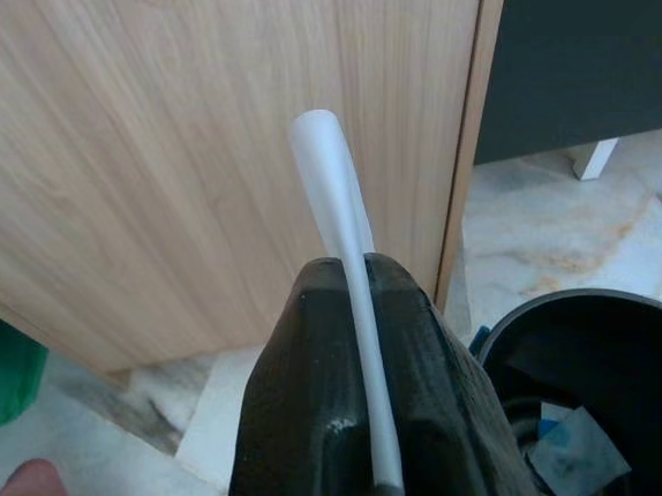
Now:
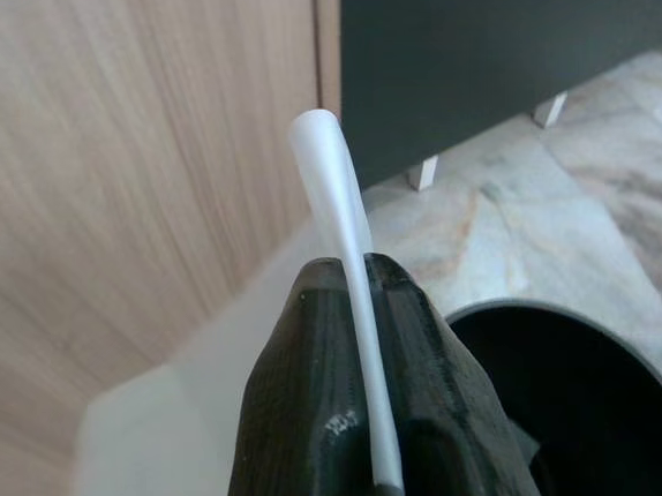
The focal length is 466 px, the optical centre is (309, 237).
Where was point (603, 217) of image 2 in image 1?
out of view
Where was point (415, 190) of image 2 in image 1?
[577, 179]
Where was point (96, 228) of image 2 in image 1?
[259, 107]
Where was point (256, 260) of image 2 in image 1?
[383, 178]
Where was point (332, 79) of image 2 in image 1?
[494, 11]
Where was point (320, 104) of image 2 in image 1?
[476, 35]
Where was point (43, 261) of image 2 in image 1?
[216, 123]
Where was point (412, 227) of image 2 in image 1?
[560, 215]
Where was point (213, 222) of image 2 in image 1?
[353, 129]
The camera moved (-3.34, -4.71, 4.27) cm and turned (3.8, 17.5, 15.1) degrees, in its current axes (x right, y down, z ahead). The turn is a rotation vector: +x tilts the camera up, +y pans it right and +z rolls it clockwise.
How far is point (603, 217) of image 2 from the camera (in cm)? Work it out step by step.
In image 1: out of view, so can't triangulate
Depth ≈ 95.2 cm
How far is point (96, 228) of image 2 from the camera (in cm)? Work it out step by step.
In image 1: (259, 107)
Lens distortion: small
Corrected for the turn = (259, 107) rotated by (-3.8, -17.5, -15.1) degrees = (77, 167)
Disparity in y = 167 - 228 = -61 px
Pixels from centre = 167 - 237 = -70 px
Depth = (focal length * move down - pixels from centre * move ahead) / disparity = (466 * (-4.71) - (-70) * 4.27) / (-61) = (-2194.86 - (-298.9)) / (-61) = -1895.96 / (-61) = 31.1 cm
